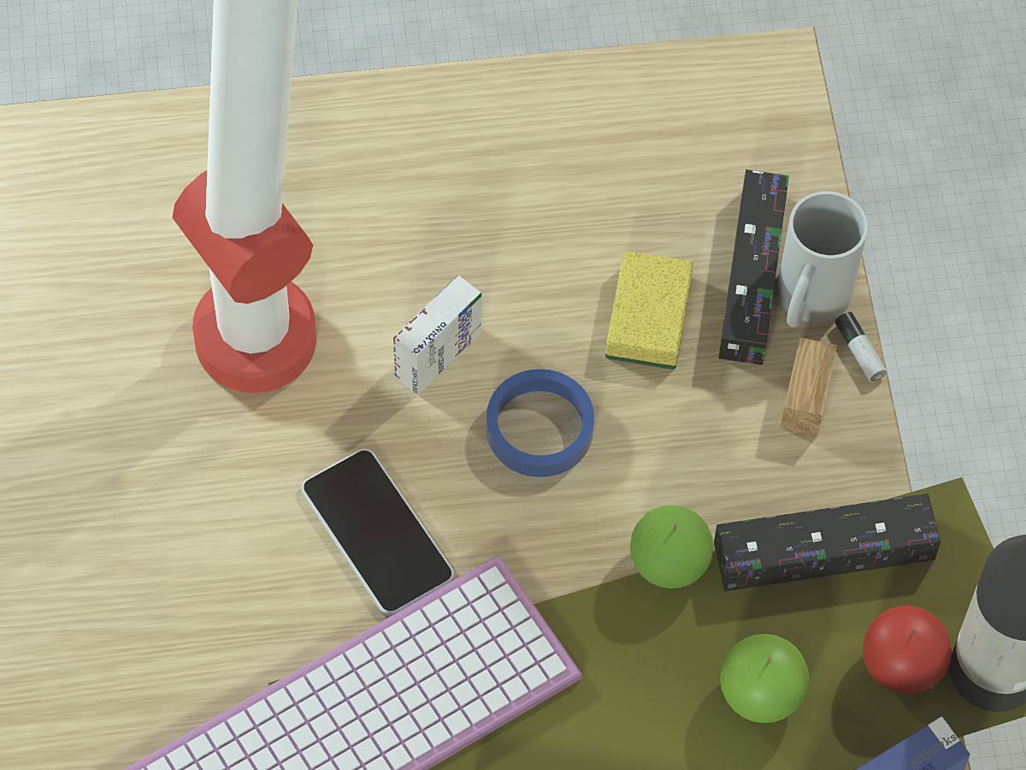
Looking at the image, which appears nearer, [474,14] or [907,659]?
[907,659]

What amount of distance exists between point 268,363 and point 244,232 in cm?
20.1

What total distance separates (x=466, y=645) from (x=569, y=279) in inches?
14.85

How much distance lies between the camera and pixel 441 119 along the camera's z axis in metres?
2.778

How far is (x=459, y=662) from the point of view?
2.502 m

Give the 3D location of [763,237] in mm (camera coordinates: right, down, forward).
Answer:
(224, -132, 2678)

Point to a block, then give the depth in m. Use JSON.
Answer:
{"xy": [808, 386], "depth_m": 2.608}

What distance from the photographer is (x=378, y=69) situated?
2803 millimetres

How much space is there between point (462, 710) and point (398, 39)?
1423 millimetres

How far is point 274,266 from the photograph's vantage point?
2.479 metres

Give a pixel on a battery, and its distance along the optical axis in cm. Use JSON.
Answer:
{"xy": [860, 346], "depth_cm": 265.1}

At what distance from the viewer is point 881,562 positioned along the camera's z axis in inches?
100.66

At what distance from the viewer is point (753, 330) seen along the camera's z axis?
2633 millimetres

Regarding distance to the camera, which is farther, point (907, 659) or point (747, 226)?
point (747, 226)

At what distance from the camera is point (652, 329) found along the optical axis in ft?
8.671

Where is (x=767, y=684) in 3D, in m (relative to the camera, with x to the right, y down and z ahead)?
(0.208, 0.245, 2.447)

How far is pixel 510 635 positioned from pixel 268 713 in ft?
0.698

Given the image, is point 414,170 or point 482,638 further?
point 414,170

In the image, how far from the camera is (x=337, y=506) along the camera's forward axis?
2.580m
